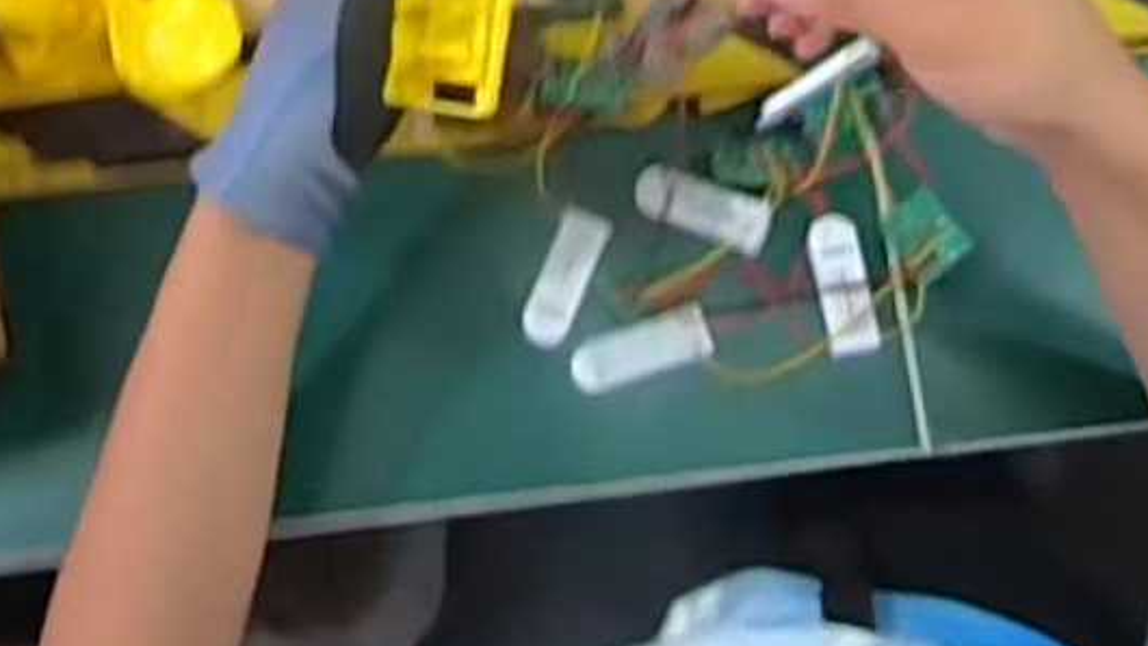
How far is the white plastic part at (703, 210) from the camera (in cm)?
56.5
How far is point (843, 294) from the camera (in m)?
0.557
